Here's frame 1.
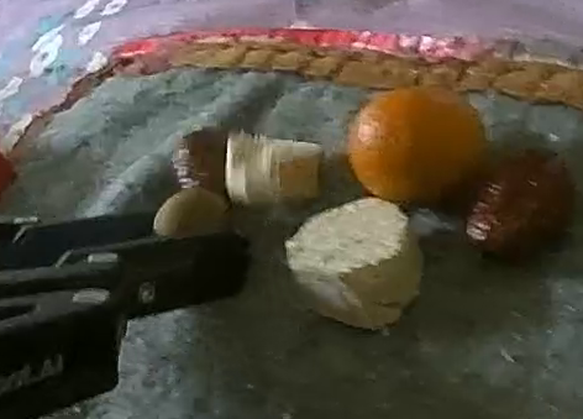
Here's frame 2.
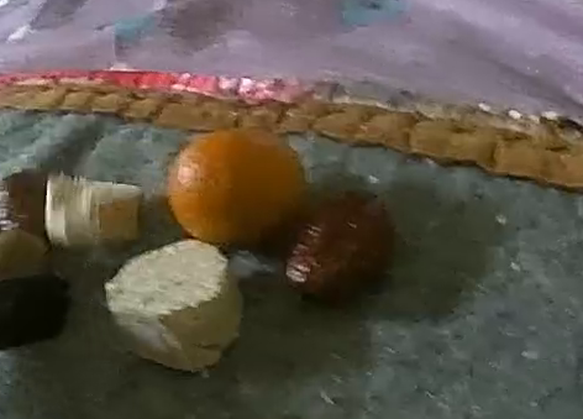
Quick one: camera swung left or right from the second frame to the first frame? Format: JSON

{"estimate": "left"}

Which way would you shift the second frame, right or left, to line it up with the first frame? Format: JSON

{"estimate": "right"}

